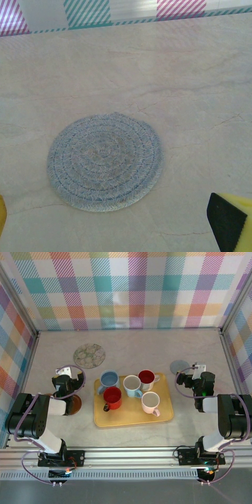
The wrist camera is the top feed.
* **TCP lateral offset to the grey-blue woven coaster @ (104, 162):** 1 millimetre left
* **TCP approach offset of the grey-blue woven coaster @ (104, 162):** 90 millimetres
